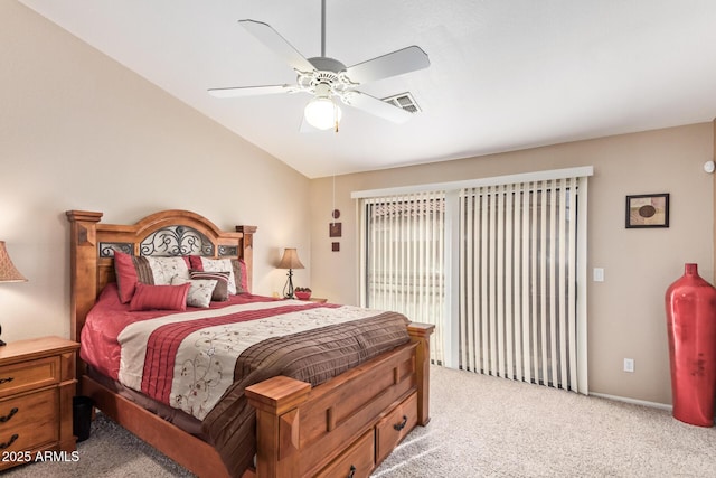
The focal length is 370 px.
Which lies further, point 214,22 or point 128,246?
point 128,246

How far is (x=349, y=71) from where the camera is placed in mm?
1861

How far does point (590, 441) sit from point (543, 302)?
1320mm

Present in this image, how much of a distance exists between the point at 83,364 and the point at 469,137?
390cm

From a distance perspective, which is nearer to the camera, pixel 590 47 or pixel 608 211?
pixel 590 47

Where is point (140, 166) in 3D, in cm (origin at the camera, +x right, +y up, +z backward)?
(-200, 67, -340)

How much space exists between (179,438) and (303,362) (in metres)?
0.88

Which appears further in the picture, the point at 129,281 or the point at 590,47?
the point at 129,281

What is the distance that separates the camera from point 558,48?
2.37 meters

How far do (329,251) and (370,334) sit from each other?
9.68 feet

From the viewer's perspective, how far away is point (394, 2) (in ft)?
7.11

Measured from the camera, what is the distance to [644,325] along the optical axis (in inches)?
127

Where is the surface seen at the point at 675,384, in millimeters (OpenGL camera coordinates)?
(2488, -1141, -2900)

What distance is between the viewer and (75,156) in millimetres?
2963

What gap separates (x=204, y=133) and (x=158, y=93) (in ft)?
1.82

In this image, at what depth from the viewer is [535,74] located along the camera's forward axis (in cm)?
265

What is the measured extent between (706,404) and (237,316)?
11.6 feet

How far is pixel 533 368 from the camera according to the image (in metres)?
3.69

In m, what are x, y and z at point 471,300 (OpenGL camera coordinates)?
(1.23, -0.67, -4.02)

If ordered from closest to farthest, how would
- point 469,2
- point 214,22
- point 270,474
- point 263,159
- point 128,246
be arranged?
point 270,474 → point 469,2 → point 214,22 → point 128,246 → point 263,159

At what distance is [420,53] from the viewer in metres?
1.62

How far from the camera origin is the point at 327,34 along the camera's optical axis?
2.47 meters

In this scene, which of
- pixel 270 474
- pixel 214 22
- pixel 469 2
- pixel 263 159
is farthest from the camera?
pixel 263 159
